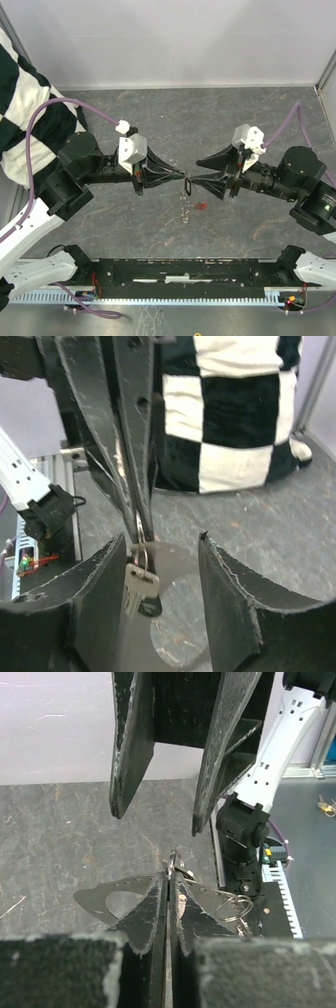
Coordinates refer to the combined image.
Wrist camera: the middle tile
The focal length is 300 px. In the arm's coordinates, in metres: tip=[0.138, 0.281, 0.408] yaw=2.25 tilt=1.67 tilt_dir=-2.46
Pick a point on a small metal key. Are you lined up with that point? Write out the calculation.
Small metal key: at (137, 588)
Where the gripper would land if lowered straight down: (160, 587)
Offset right in the image ≈ -0.014 m
Offset up in the image ≈ 0.000 m
Image right, in the arm's axes = (cos(yaw), sin(yaw)) = (cos(2.25), sin(2.25)) = (-0.628, 0.778)
Image up, in the arm's axes = (-sin(yaw), cos(yaw)) = (-0.778, -0.628)
Move = offset right × image right + offset up × image up = -0.014 × (-0.628, 0.778) + 0.000 × (-0.778, -0.628) = (0.009, -0.011) m
New position = tip + move = (0.138, 0.281) + (0.009, -0.011) = (0.147, 0.270) m
Length of the move = √(0.009² + (-0.011)²) = 0.014 m
Lined up (within 0.02 m)? 0.014 < 0.02, so yes
